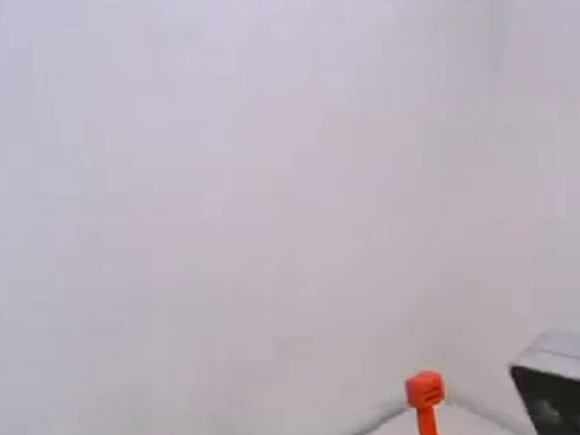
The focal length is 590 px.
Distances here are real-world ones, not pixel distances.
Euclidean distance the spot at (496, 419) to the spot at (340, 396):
12.8in
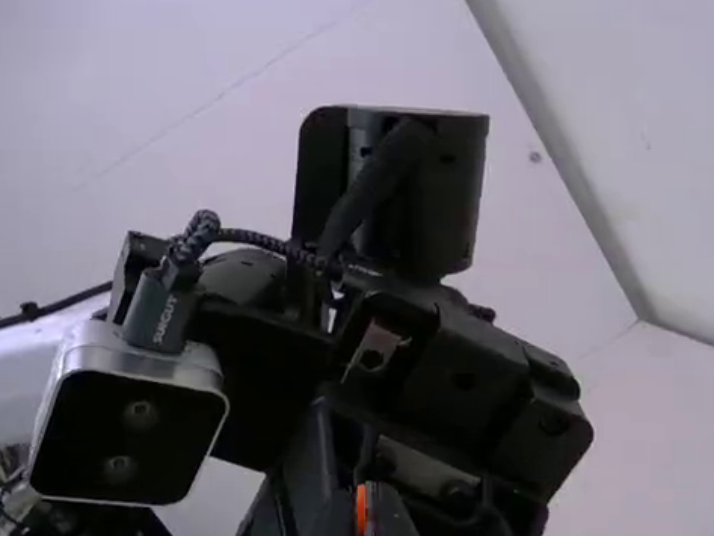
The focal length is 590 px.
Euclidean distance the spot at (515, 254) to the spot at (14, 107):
28.3in
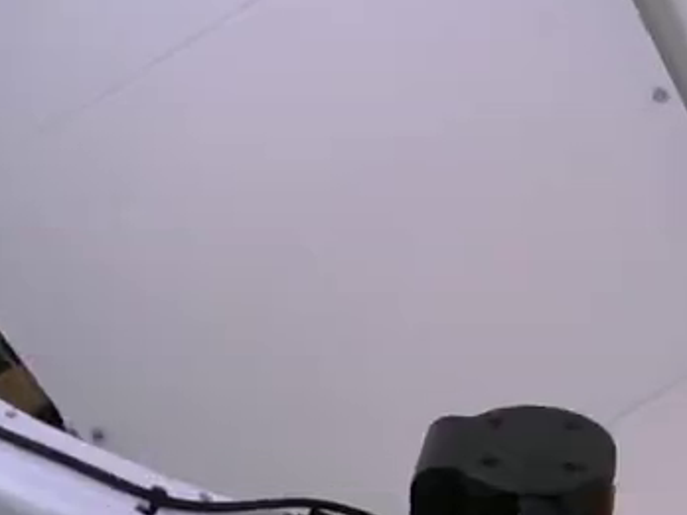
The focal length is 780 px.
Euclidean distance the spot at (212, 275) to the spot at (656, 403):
20.8in
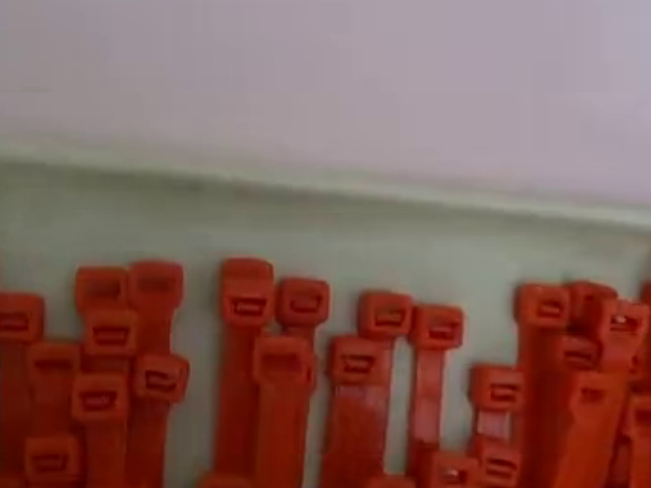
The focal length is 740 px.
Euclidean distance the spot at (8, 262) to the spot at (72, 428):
1.2in
